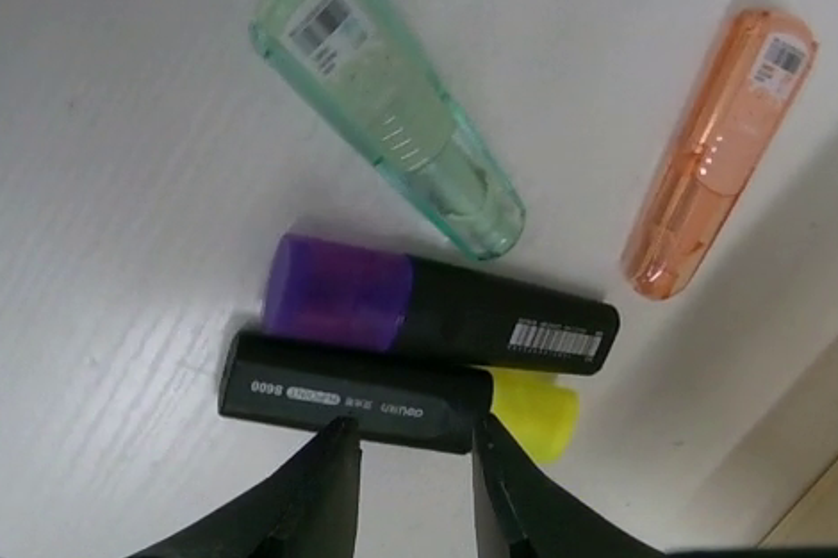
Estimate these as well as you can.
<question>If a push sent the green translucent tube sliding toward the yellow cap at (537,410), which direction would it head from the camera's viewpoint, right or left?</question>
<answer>Right</answer>
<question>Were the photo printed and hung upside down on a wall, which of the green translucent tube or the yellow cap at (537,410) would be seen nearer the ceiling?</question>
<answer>The yellow cap</answer>
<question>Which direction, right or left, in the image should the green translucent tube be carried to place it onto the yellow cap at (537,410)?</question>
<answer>Right</answer>
